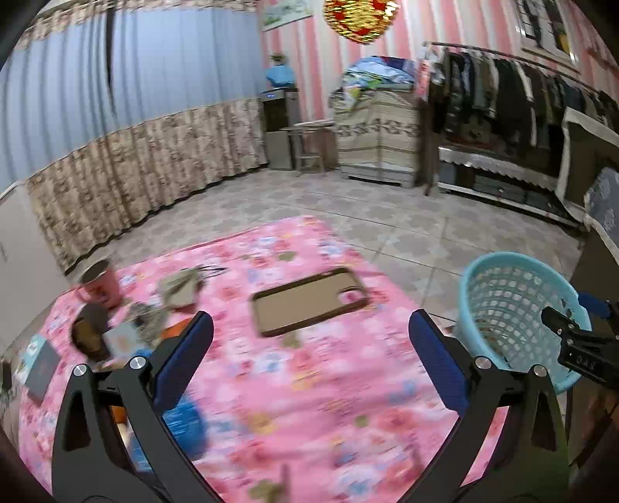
The spot at (x=277, y=180) appears at a camera distance of 2.45 m.
The spot at (x=290, y=382) appears at a camera distance of 0.21 m.
The spot at (x=199, y=130) appears at a camera distance of 2.17 m.
The spot at (x=490, y=214) appears at a camera distance of 1.43 m.
The spot at (x=500, y=228) appears at a camera distance of 1.26 m.
The spot at (x=219, y=152) appears at a camera distance of 2.47 m.
From the lens, the spot at (x=359, y=184) is about 2.10 m away.
